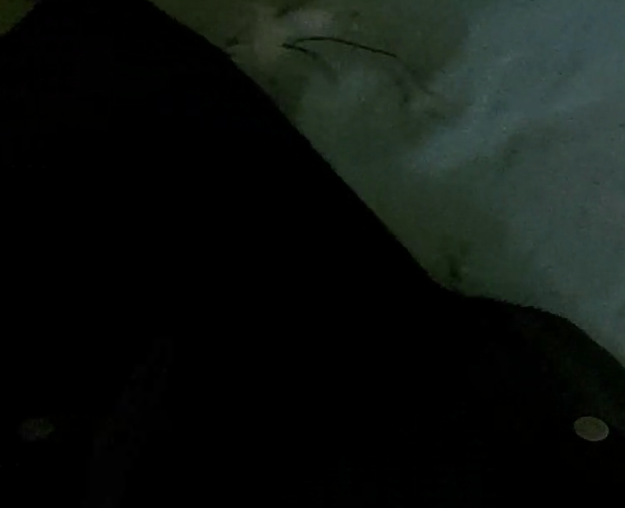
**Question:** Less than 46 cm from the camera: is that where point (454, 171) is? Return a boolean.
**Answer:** true

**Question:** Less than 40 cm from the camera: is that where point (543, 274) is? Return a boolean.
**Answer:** true

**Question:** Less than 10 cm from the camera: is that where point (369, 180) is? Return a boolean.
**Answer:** false

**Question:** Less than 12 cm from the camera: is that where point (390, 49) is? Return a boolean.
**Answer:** false

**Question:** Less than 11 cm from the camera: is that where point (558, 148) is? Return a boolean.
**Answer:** false

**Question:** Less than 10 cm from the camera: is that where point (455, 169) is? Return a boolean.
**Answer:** false

